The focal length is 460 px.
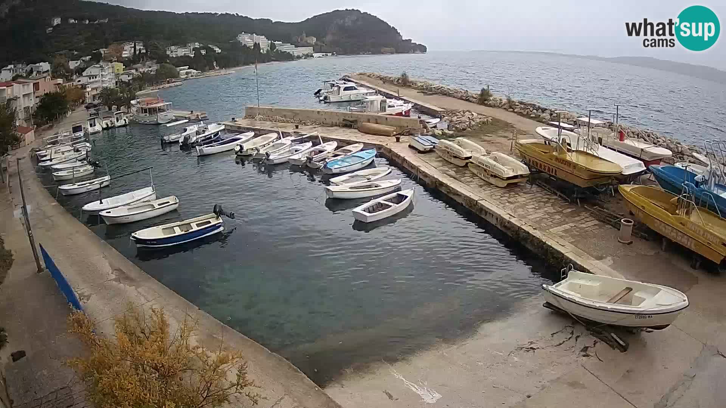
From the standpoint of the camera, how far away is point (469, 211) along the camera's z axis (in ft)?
59.4

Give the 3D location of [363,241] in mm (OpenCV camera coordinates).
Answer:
(34, 1338, 16391)

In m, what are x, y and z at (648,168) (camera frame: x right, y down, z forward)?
(11.18, -1.40, 18.05)

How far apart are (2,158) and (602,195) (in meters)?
32.7

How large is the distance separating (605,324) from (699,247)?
3993 millimetres

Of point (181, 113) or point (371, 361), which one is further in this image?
point (181, 113)

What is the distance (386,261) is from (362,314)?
120 inches

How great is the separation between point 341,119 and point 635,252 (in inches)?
904

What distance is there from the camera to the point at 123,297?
1234 cm

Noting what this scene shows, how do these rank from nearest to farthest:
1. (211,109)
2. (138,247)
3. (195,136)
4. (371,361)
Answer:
(371,361)
(138,247)
(195,136)
(211,109)

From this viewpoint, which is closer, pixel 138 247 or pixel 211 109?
pixel 138 247

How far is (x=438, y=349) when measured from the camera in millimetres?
10305

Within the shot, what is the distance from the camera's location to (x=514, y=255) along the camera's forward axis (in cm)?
1480

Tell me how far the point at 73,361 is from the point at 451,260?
10.7m

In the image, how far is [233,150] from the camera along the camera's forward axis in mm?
29859

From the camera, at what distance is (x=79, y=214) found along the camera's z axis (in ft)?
65.3

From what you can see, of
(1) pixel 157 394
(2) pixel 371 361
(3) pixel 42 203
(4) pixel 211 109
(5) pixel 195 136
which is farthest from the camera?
(4) pixel 211 109

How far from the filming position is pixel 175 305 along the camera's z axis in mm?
11922

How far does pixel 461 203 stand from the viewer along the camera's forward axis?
1869cm

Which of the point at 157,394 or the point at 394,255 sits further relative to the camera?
the point at 394,255

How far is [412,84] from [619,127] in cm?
3320

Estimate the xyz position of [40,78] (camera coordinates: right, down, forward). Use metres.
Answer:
(-34.52, -13.45, 49.28)

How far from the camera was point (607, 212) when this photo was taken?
15.6 m
